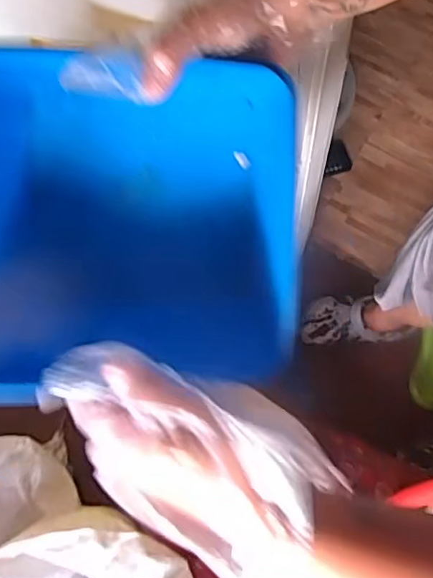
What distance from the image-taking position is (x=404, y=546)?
283mm

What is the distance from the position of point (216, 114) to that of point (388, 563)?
289 mm

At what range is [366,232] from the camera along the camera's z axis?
1.217 meters

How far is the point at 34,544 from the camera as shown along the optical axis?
774 millimetres

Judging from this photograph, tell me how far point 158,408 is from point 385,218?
1.039 metres

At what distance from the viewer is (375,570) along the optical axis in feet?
0.905

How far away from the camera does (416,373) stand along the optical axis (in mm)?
1092

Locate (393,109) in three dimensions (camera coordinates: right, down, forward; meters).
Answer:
(0.451, -0.452, 1.260)

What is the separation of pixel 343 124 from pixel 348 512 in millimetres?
1126

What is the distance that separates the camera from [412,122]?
1.252 m

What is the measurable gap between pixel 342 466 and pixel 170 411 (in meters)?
0.664

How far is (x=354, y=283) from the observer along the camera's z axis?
1181 millimetres

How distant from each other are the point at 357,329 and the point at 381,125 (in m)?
0.524

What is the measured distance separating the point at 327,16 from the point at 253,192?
0.148 metres

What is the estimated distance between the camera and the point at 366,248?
1.207 meters

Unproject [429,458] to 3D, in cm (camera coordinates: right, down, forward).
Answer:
(39.4, 29.1, 103.7)

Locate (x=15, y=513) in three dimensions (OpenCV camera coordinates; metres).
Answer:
(-0.283, 0.307, 0.942)

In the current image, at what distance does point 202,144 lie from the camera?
15.63 inches
